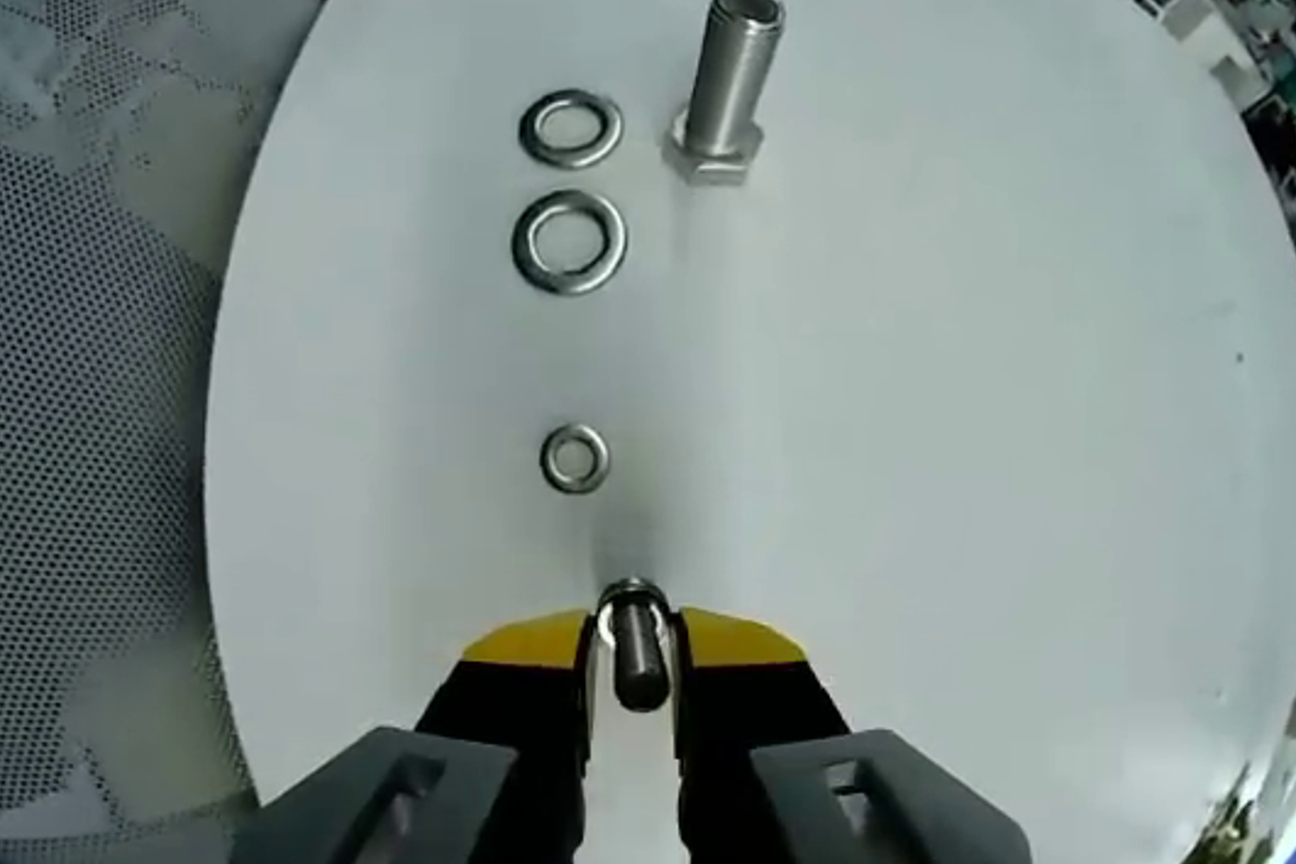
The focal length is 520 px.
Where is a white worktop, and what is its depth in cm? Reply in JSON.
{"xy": [972, 438], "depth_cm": 14.2}
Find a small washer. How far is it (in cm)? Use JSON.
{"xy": [574, 457], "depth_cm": 14.3}
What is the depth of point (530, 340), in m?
0.151
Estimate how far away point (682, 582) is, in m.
0.136
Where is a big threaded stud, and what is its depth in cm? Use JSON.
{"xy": [726, 79], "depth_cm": 11.9}
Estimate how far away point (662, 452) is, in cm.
14.3
